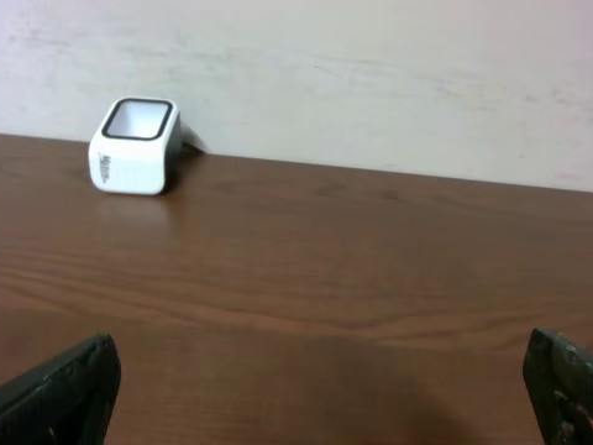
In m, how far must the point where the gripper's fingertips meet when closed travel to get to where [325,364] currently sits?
0.214

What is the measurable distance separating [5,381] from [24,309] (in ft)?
0.230

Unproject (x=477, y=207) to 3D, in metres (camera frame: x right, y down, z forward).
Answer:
(0.240, -0.021, 0.519)

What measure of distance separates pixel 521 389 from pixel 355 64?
42.1cm

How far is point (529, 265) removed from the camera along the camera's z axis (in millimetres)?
414

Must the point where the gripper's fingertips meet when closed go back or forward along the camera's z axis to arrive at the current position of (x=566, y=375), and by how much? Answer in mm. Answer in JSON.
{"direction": "back", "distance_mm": 19}

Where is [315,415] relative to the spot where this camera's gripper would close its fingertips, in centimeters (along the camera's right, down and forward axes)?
(0.8, 9.1, 16.5)

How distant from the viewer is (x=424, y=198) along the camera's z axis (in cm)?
53.0

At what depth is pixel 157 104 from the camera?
1.710ft

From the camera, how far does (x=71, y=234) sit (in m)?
0.417

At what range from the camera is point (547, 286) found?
1.268ft

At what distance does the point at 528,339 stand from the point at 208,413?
0.259 meters

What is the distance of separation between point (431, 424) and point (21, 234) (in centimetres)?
41.4

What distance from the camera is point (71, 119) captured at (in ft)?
1.998

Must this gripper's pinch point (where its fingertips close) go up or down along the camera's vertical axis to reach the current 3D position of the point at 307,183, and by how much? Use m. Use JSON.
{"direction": "up", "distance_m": 0.087}

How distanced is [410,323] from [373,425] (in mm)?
102

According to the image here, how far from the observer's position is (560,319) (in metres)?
0.346

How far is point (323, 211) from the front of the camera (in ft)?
1.591

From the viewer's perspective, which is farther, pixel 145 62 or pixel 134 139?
pixel 145 62

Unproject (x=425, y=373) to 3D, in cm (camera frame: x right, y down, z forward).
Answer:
(9.5, 11.2, 29.1)

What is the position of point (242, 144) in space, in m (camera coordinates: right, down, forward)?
(-0.079, -0.117, 0.600)

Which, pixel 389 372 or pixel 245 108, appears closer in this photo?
pixel 389 372

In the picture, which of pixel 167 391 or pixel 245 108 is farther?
pixel 245 108

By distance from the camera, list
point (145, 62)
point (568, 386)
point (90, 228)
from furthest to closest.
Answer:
point (145, 62) → point (90, 228) → point (568, 386)

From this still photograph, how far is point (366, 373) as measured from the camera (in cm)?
29.0

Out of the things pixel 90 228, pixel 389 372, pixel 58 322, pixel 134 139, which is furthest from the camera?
pixel 134 139

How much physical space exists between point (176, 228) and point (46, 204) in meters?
0.158
